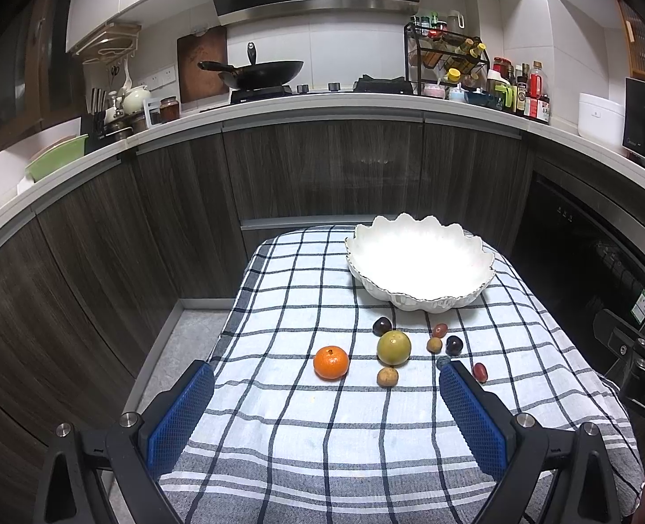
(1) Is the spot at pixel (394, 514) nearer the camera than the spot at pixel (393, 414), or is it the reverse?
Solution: spot at pixel (394, 514)
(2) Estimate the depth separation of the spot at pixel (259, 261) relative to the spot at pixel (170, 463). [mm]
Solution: 522
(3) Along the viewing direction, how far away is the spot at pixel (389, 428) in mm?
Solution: 272
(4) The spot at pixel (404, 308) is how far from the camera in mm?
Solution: 406
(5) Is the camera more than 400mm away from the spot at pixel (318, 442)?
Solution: No.
